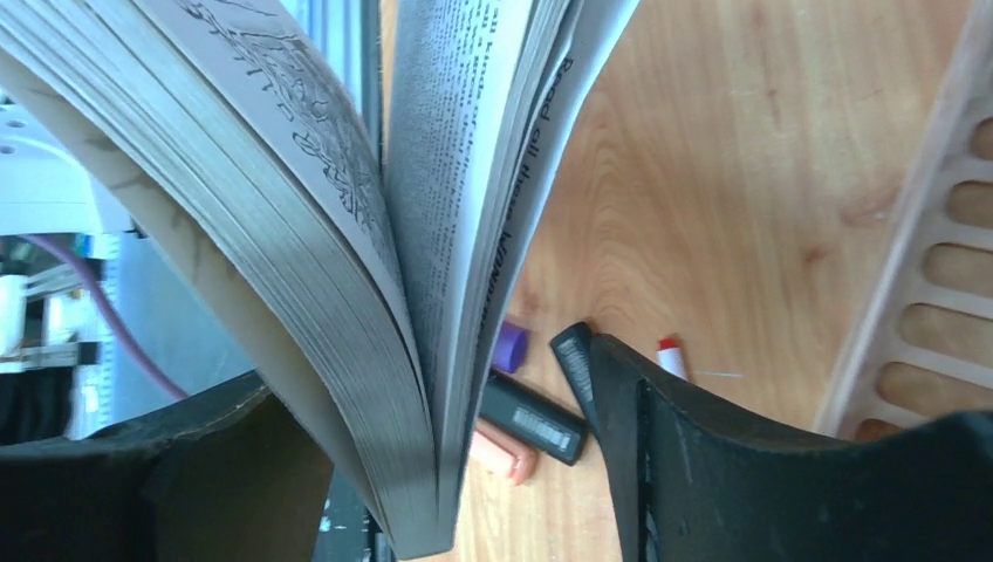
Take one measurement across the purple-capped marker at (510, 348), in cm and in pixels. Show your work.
Physical size ≈ 2.7 cm
Edge pixels: (503, 372), (518, 326)
Apparent size = √((518 − 503)² + (372 − 326)²) = 48 px
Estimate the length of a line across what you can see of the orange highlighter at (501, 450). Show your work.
Physical size ≈ 2.1 cm
Edge pixels: (490, 471), (510, 437)
Apparent size = √((510 − 490)² + (471 − 437)²) = 39 px
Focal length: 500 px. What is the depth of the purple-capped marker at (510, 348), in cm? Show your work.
Depth = focal length × physical size / apparent size = 500 × 2.7 / 48 = 28.1 cm
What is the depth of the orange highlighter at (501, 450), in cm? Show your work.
Depth = focal length × physical size / apparent size = 500 × 2.1 / 39 = 26.9 cm
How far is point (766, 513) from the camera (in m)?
0.055
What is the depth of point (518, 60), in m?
0.069
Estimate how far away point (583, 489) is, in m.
0.262
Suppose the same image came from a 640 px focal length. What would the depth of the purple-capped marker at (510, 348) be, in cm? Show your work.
Depth = focal length × physical size / apparent size = 640 × 2.7 / 48 = 36.0 cm
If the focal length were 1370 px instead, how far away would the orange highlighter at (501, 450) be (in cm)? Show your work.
Depth = focal length × physical size / apparent size = 1370 × 2.1 / 39 = 73.8 cm
